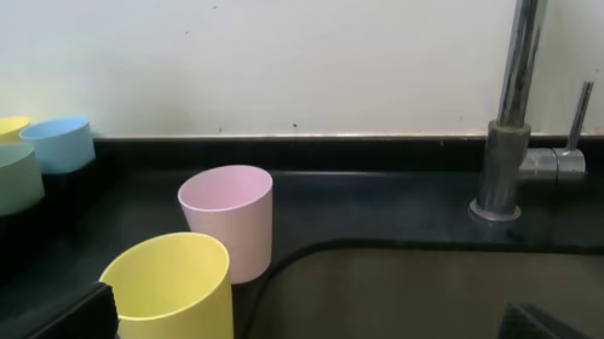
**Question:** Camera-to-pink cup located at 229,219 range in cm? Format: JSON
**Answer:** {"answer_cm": 30.0}

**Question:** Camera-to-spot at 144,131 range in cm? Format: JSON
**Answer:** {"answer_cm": 53.8}

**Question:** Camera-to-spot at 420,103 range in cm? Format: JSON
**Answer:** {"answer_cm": 46.8}

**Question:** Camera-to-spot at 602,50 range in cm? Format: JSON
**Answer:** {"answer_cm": 41.4}

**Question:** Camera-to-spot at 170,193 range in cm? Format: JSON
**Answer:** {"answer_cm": 48.9}

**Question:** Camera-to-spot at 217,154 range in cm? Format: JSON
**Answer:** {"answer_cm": 51.8}

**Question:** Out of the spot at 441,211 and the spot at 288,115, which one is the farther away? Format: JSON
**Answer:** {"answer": "spot at 288,115"}

